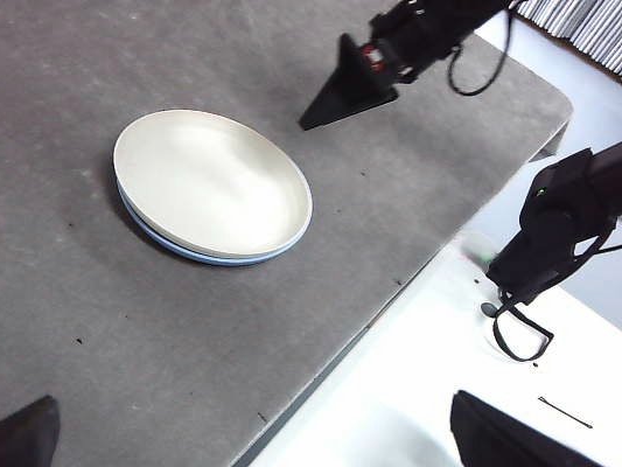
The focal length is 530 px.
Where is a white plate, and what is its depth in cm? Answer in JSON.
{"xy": [200, 175], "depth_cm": 55.7}
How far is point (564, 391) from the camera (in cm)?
51.9
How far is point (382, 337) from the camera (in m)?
0.51
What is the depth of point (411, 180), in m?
0.66
